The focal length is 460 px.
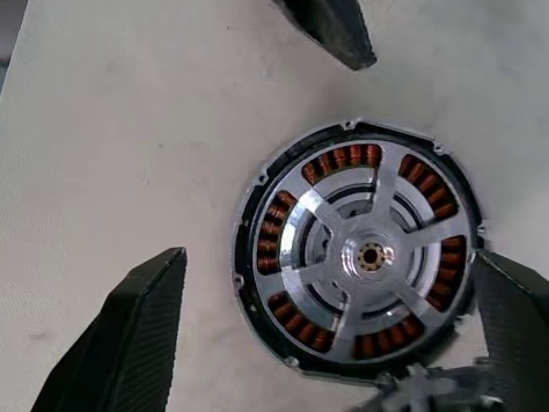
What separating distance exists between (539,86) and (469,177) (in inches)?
1.98

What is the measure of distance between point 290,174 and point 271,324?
5.2 cm

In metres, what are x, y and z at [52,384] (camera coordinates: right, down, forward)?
(-0.032, 0.026, 0.066)

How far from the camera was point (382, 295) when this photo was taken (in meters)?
0.156

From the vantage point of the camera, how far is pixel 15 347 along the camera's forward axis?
0.550 ft

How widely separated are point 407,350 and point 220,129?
0.344 feet

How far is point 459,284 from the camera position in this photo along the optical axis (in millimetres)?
157

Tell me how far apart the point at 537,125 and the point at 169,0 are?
0.504 feet

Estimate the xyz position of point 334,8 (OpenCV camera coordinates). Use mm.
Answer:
(13, -44, 99)

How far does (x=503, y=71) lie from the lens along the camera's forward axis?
0.182m

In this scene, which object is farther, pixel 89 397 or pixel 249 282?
pixel 249 282

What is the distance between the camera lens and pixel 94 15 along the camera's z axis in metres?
0.167

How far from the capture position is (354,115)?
181 mm

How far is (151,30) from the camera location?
0.564 feet

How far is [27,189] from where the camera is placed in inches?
6.54

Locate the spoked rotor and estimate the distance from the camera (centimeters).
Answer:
(367,258), 15.6 centimeters

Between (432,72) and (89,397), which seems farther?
(432,72)
